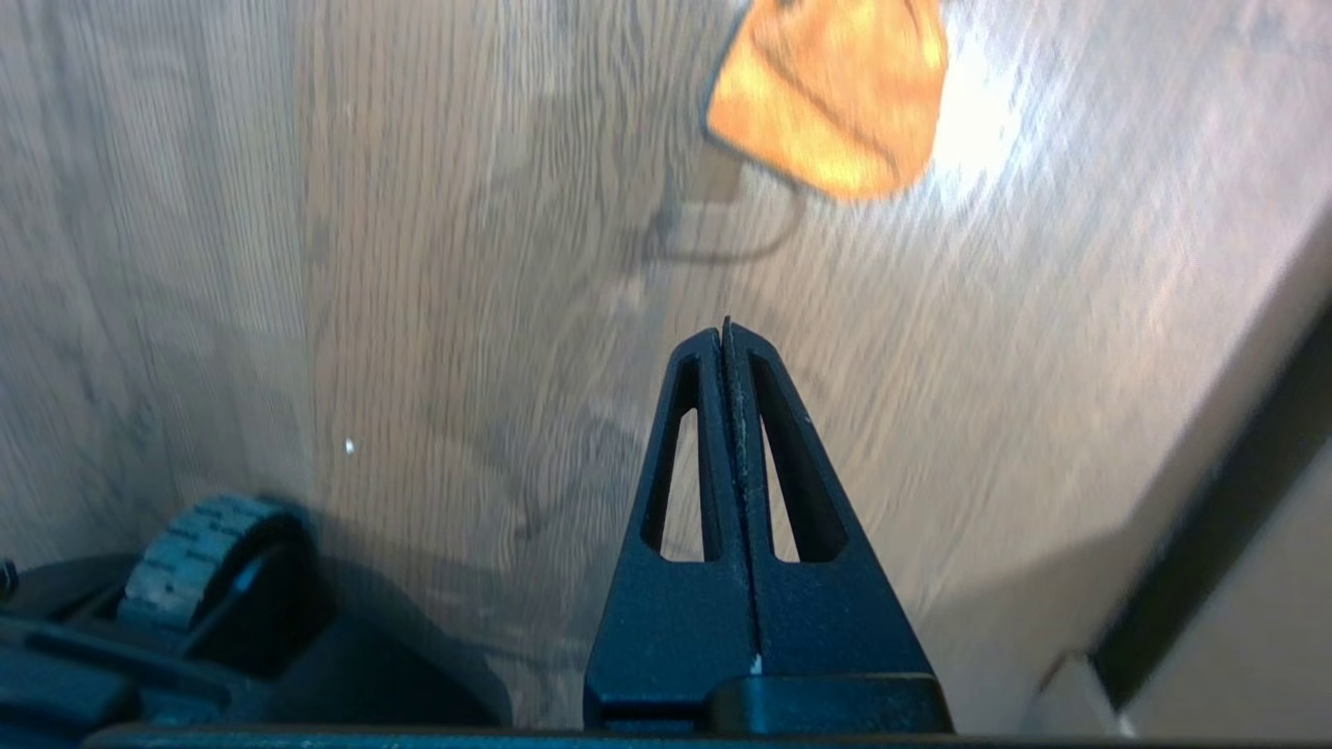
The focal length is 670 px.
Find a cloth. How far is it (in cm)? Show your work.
Position in the image: (833, 95)
Edges: (710, 100), (941, 100)
Apparent size = 941 - 710 = 231 px
True size: about 12.7 cm
Depth = focal length * true size / apparent size = 670 * 12.7 / 231 = 36.8 cm
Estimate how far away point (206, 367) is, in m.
0.512
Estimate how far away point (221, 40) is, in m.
0.412
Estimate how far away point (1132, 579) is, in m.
0.489
